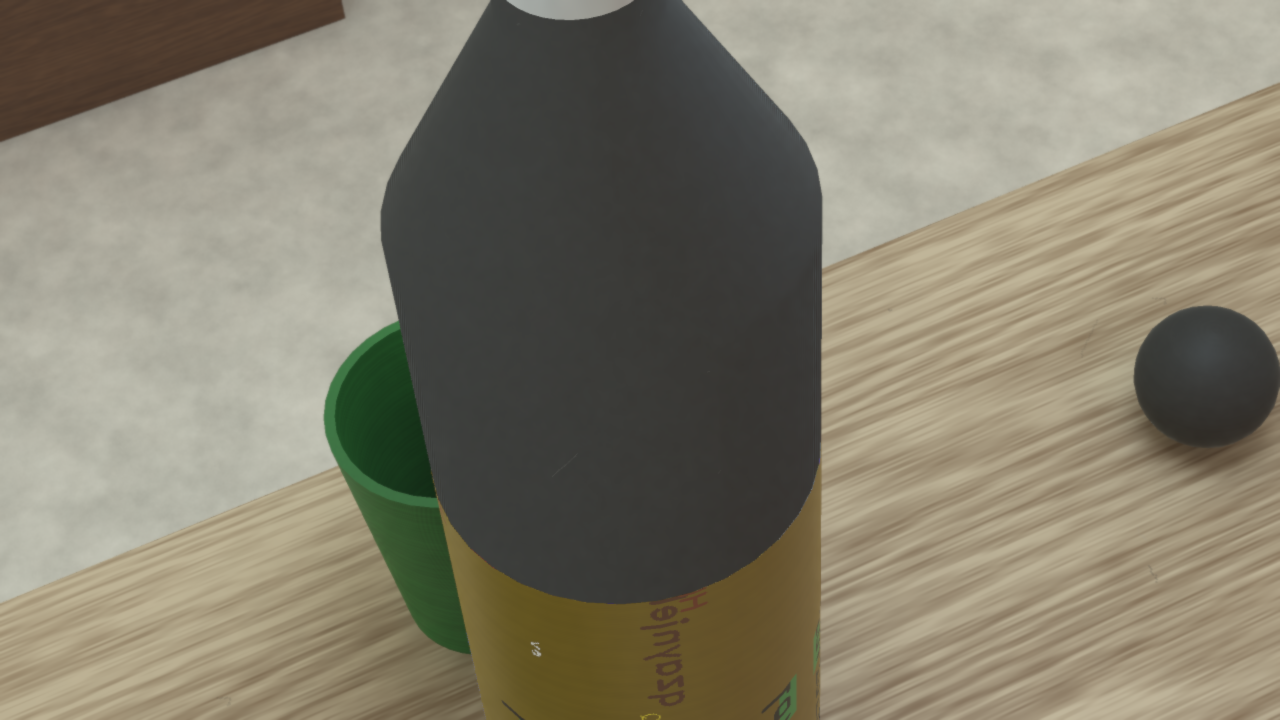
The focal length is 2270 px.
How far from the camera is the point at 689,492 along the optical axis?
1.496 feet

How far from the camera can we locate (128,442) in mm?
1897

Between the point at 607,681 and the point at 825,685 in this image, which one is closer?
the point at 607,681

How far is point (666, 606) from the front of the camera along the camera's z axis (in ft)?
1.591

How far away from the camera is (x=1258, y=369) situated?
0.662 metres

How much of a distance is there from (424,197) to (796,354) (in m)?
0.081

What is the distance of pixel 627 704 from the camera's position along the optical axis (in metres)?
0.515

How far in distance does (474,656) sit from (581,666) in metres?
0.053

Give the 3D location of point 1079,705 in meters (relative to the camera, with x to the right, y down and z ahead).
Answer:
(0.123, 0.097, 0.637)

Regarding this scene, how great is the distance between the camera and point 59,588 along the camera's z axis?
682mm

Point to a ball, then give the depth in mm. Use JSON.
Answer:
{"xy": [1207, 376], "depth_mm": 659}

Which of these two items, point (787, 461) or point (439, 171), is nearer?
point (439, 171)

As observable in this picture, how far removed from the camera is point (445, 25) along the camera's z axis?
220.0cm

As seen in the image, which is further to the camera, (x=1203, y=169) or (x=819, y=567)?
(x=1203, y=169)

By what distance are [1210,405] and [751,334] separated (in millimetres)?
273

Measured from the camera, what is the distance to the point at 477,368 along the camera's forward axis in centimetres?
43.2

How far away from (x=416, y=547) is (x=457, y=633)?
0.167ft

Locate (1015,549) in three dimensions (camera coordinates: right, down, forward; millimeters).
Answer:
(111, 56, 671)
